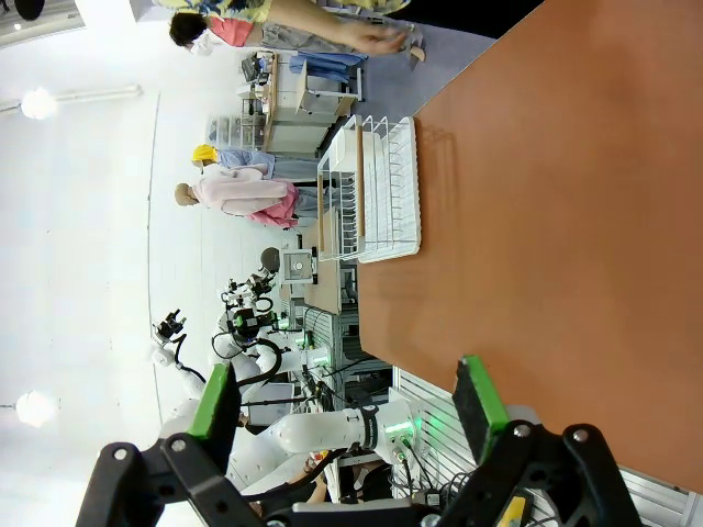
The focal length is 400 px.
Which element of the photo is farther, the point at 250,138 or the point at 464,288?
the point at 250,138

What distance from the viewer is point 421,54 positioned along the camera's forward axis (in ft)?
8.94

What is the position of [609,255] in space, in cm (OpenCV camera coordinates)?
(28.3, -1.7, 37.6)

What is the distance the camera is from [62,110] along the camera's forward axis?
14.760 ft

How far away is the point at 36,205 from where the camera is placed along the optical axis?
4.35 m

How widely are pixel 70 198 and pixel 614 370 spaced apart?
6099 millimetres

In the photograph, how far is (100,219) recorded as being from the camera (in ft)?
15.49

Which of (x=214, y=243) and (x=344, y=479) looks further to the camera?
(x=214, y=243)

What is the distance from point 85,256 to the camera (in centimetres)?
459.8

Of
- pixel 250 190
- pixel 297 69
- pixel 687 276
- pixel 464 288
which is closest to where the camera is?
pixel 687 276

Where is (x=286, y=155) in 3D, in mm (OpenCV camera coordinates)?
(-961, -1669, 5541)

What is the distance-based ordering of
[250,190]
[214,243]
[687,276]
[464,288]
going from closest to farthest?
[687,276]
[464,288]
[250,190]
[214,243]

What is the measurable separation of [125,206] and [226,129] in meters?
1.81

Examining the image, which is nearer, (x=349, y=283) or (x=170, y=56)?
(x=349, y=283)

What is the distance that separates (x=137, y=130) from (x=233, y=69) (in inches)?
64.76

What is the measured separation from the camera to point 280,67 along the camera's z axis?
4.39 m

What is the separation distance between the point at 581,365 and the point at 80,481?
635.4cm

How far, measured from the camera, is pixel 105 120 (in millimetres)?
4776

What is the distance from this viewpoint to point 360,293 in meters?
1.34

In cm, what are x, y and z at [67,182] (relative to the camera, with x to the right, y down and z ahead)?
(-406.9, -125.7, 455.5)

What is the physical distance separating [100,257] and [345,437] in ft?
16.57

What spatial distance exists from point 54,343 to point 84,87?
3.78m

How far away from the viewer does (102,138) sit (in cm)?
476.4
